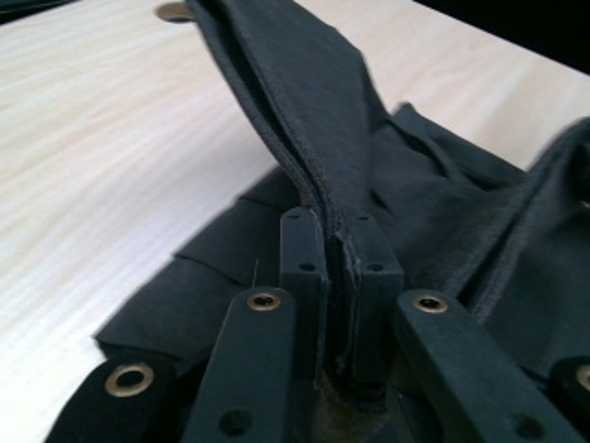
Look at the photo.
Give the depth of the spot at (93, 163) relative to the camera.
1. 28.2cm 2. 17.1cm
1
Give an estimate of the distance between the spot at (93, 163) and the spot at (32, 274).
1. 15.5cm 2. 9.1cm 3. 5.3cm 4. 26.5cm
2
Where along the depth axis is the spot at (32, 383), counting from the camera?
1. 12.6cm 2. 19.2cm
2
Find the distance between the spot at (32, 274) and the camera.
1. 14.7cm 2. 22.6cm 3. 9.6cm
2
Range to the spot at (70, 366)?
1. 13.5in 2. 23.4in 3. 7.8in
3
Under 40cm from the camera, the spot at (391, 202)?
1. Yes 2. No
1
